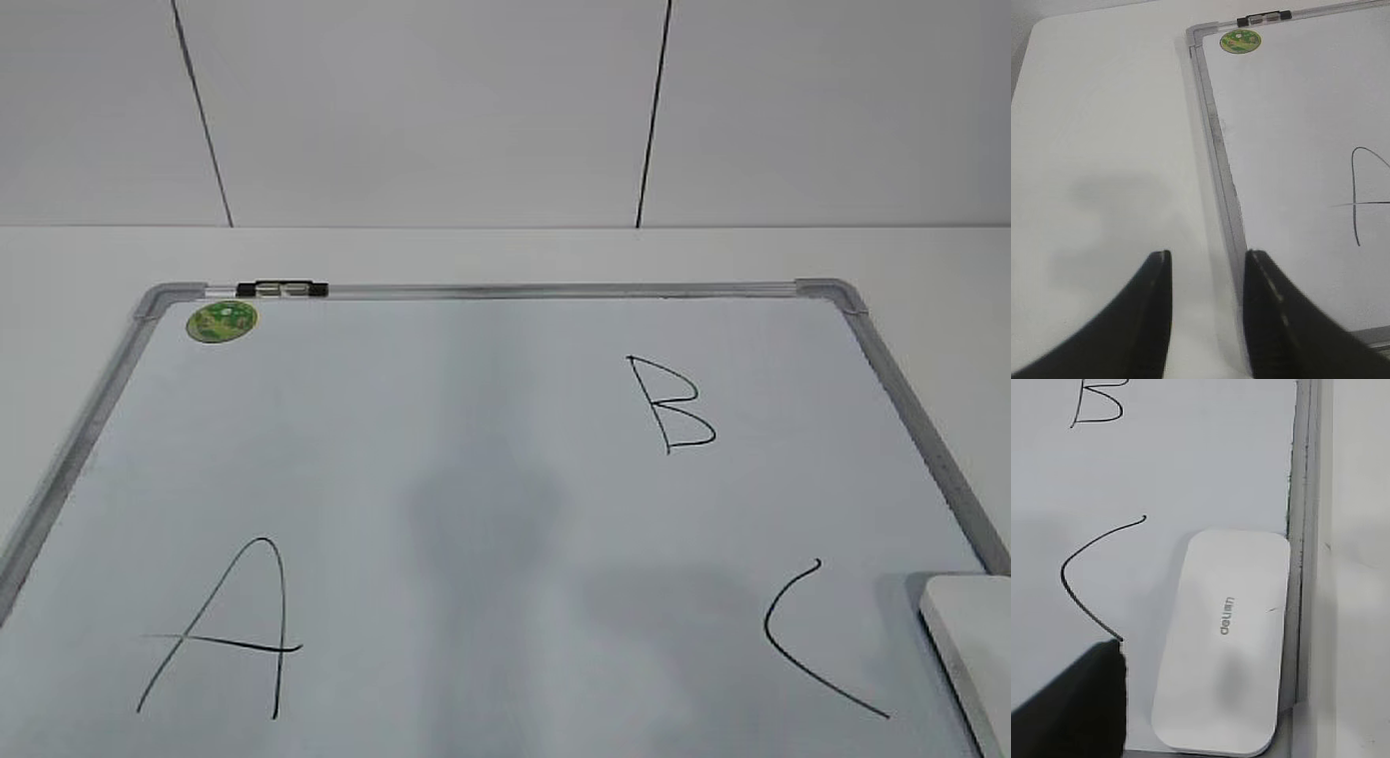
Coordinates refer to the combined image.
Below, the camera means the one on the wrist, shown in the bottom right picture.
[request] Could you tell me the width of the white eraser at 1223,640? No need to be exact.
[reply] 6 cm
